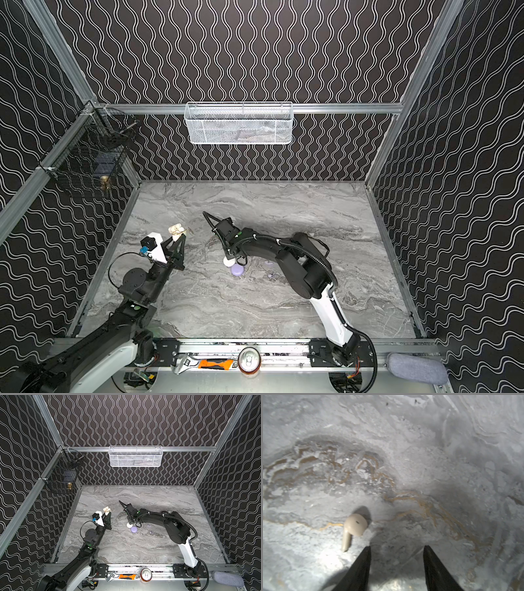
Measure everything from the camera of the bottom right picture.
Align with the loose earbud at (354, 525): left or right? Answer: Left.
